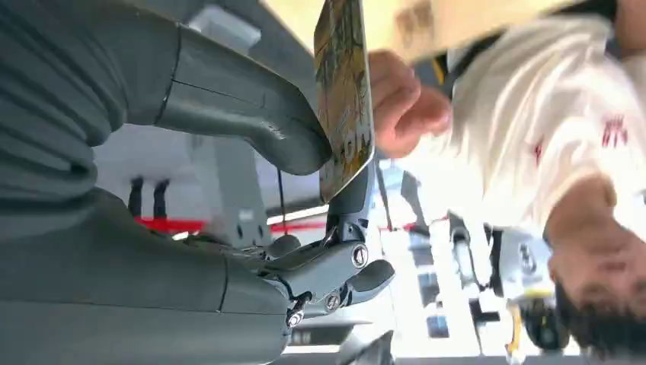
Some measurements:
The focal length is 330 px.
Behind the point at (x=432, y=36), at a greater camera distance, sits the point at (x=487, y=290), by 1.23 meters.
The depth of the point at (x=408, y=42) is 0.52 meters.
The point at (x=529, y=317) and the point at (x=203, y=22) differ in depth, and the closer of them is the point at (x=203, y=22).
